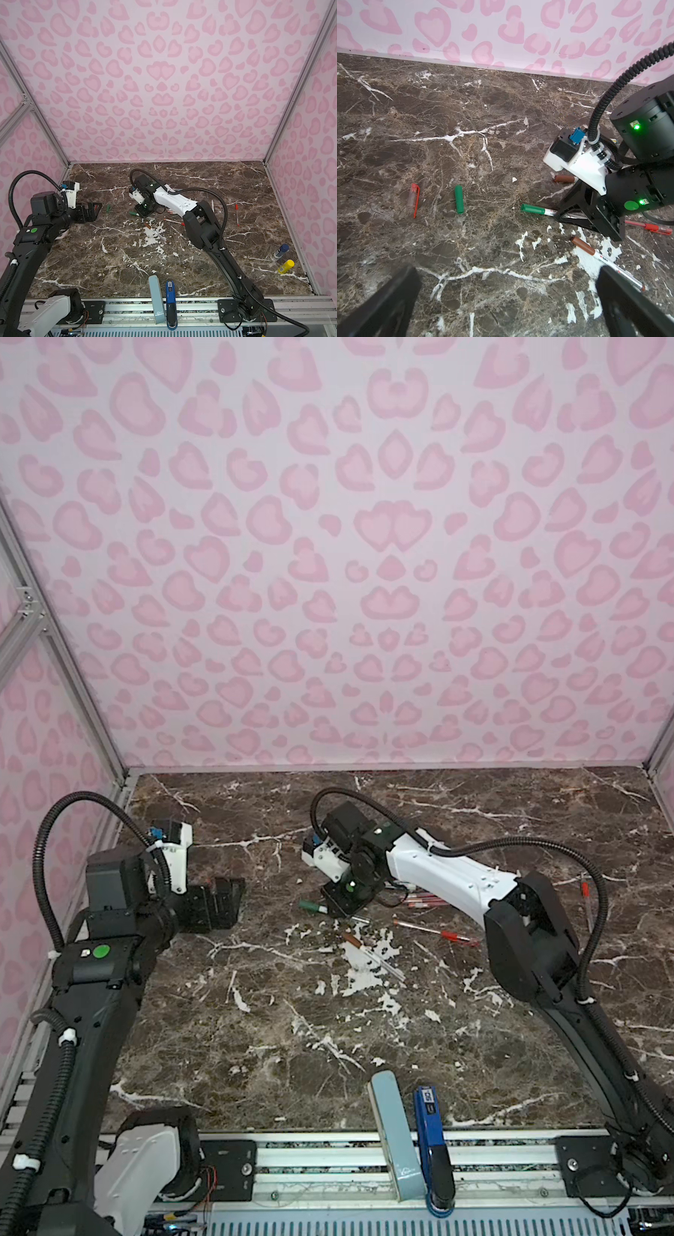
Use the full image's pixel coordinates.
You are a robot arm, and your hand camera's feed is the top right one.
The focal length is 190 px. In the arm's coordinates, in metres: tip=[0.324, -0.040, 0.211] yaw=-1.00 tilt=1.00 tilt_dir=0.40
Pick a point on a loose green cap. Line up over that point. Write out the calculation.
Loose green cap: at (459, 200)
Where the gripper would land: (468, 281)
Offset right in the image: about -0.025 m
Offset up in the image: about 0.106 m
Image right, in the arm's axes = (cos(yaw), sin(yaw)) = (cos(-1.00), sin(-1.00)) = (0.540, -0.841)
Image up, in the arm's axes = (-sin(yaw), cos(yaw)) = (0.841, 0.540)
Move = offset right * image right + offset up * image up = -0.025 * (0.540, -0.841) + 0.106 * (0.841, 0.540) = (0.076, 0.078) m
Goal = tip + move = (0.324, -0.040) + (0.076, 0.078) = (0.400, 0.038) m
Length of the move = sqrt(0.076^2 + 0.078^2) = 0.109 m
Lined up to begin with (within 0.02 m)? 0.109 >= 0.02, so no
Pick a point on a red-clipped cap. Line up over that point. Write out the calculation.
Red-clipped cap: at (414, 201)
Where the gripper would land: (468, 281)
Offset right in the image: about -0.091 m
Offset up in the image: about 0.101 m
Image right, in the arm's axes = (cos(yaw), sin(yaw)) = (cos(-1.00), sin(-1.00)) = (0.540, -0.841)
Image up, in the arm's axes = (-sin(yaw), cos(yaw)) = (0.841, 0.540)
Move = offset right * image right + offset up * image up = -0.091 * (0.540, -0.841) + 0.101 * (0.841, 0.540) = (0.036, 0.131) m
Goal = tip + move = (0.324, -0.040) + (0.036, 0.131) = (0.360, 0.091) m
Length of the move = sqrt(0.036^2 + 0.131^2) = 0.136 m
Lined up to begin with (within 0.02 m)? 0.136 >= 0.02, so no
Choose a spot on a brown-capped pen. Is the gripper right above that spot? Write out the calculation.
Brown-capped pen: at (583, 245)
Where the gripper would land: (468, 281)
Offset right in the image: about 0.189 m
Offset up in the image: about 0.047 m
Image right, in the arm's axes = (cos(yaw), sin(yaw)) = (cos(-1.00), sin(-1.00)) = (0.540, -0.841)
Image up, in the arm's axes = (-sin(yaw), cos(yaw)) = (0.841, 0.540)
Move = offset right * image right + offset up * image up = 0.189 * (0.540, -0.841) + 0.047 * (0.841, 0.540) = (0.142, -0.134) m
Goal = tip + move = (0.324, -0.040) + (0.142, -0.134) = (0.466, -0.174) m
Length of the move = sqrt(0.142^2 + (-0.134)^2) = 0.195 m
Lined up (within 0.02 m)? 0.195 >= 0.02, so no
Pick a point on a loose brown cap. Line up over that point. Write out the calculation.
Loose brown cap: at (564, 178)
Where the gripper would land: (468, 281)
Offset right in the image: about 0.174 m
Offset up in the image: about 0.163 m
Image right, in the arm's axes = (cos(yaw), sin(yaw)) = (cos(-1.00), sin(-1.00)) = (0.540, -0.841)
Image up, in the arm's axes = (-sin(yaw), cos(yaw)) = (0.841, 0.540)
Move = offset right * image right + offset up * image up = 0.174 * (0.540, -0.841) + 0.163 * (0.841, 0.540) = (0.231, -0.058) m
Goal = tip + move = (0.324, -0.040) + (0.231, -0.058) = (0.555, -0.098) m
Length of the move = sqrt(0.231^2 + (-0.058)^2) = 0.238 m
Lined up to begin with (within 0.02 m)? 0.238 >= 0.02, so no
